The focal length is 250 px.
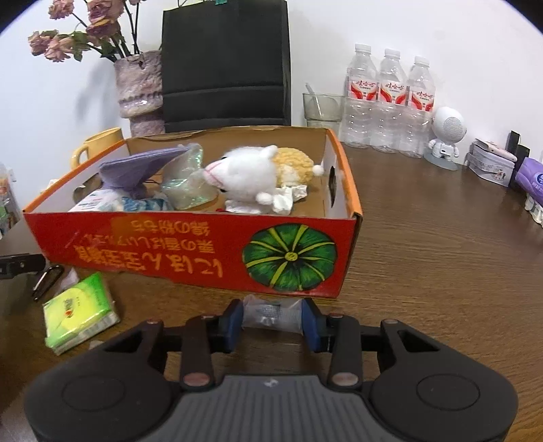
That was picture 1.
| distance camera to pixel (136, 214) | 0.149 metres |
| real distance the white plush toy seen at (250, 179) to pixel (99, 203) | 0.167 metres |
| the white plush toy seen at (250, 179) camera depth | 0.201 metres |
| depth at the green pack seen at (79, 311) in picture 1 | 0.143 metres |
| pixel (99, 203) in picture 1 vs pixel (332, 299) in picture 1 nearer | pixel (332, 299) in picture 1 |
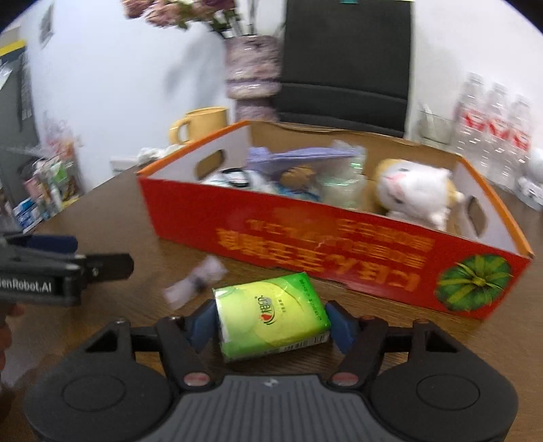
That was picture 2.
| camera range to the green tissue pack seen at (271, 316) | 0.129 metres |
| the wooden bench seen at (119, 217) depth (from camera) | 0.287 metres |
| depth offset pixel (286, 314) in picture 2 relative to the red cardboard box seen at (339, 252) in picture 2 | -0.036 metres |
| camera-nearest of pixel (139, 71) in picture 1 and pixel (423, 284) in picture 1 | pixel (423, 284) in picture 1 |
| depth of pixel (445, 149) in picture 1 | 0.422 metres |
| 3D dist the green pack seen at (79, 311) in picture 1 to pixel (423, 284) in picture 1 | 0.278 metres |
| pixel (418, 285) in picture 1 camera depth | 0.187 metres |
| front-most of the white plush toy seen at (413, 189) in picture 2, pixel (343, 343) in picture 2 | pixel (343, 343) in picture 2 |
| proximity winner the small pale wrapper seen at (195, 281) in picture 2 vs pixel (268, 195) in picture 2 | pixel (268, 195) in picture 2 |
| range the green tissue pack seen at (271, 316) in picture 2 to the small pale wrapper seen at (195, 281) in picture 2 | 0.083 metres |
